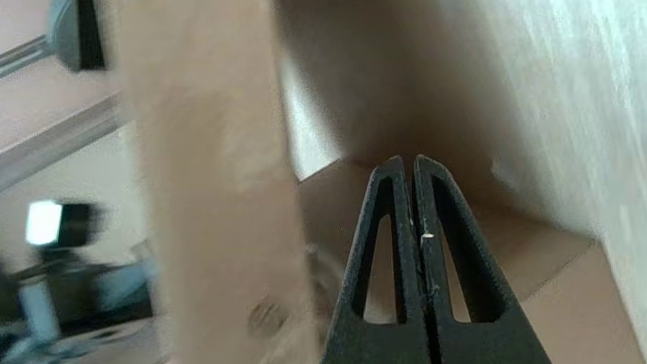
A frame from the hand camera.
nearer the camera, pixel (126,312) or pixel (591,239): pixel (591,239)
depth to pixel (533,199): 25 cm
closest between pixel (584,311) and pixel (532,5): pixel (532,5)
distance from camera to pixel (107,320): 42 cm
pixel (625,324) distance to camera: 22 cm
pixel (532,5) / pixel (533,199) distance: 11 cm
